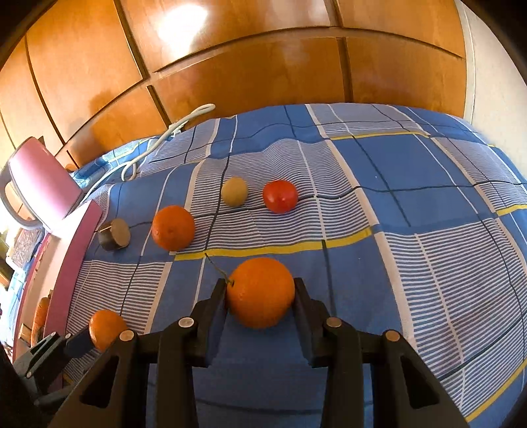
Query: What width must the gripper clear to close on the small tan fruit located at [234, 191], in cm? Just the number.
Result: 2.5
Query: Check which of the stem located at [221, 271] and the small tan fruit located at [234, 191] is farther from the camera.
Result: small tan fruit
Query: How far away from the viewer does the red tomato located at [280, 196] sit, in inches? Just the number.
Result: 6.2
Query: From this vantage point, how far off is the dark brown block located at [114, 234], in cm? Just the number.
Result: 17.6
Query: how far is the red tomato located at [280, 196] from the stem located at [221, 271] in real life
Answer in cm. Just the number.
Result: 7.4
